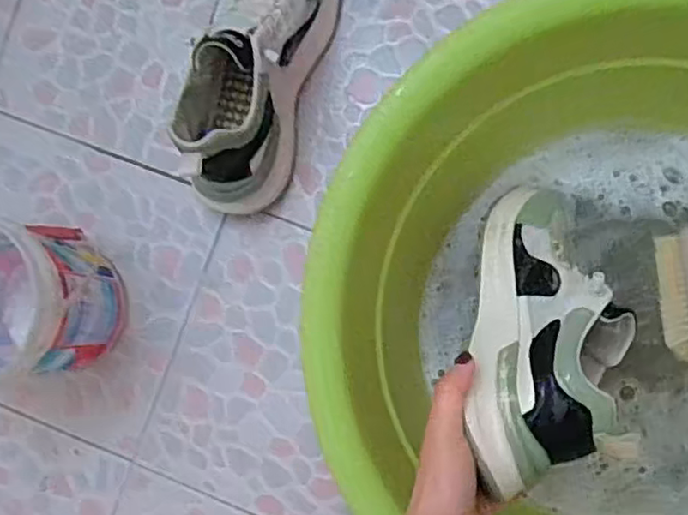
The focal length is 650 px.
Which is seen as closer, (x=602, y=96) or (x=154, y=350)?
(x=602, y=96)

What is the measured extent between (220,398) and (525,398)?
36.8cm

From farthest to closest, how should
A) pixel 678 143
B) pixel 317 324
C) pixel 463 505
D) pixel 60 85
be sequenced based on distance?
pixel 60 85 > pixel 678 143 > pixel 317 324 > pixel 463 505

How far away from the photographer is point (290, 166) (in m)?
0.690

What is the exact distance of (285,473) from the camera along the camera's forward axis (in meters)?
0.672

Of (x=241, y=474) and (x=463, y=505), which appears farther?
(x=241, y=474)

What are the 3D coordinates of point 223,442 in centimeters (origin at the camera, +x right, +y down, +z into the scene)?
(-12.2, 19.3, 69.0)

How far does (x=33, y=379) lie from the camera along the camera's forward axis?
73.1 cm

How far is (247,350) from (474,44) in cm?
37.5

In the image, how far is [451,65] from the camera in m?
0.494

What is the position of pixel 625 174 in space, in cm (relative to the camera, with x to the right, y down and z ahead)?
(25.8, -7.7, 57.6)

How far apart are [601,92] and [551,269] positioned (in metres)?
0.217

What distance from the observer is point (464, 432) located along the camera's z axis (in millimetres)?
412

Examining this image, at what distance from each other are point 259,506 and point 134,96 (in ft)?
1.459

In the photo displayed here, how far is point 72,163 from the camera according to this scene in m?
0.766

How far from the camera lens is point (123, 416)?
2.355ft

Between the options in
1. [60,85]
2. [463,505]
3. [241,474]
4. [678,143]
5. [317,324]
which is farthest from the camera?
[60,85]

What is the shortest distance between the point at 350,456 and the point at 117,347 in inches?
13.86

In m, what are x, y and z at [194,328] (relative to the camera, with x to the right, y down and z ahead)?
(-0.150, 0.077, 0.710)

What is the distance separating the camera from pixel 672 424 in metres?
0.538

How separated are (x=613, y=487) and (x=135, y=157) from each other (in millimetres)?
586

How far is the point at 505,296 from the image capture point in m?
0.498

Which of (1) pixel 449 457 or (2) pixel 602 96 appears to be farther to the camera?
(2) pixel 602 96
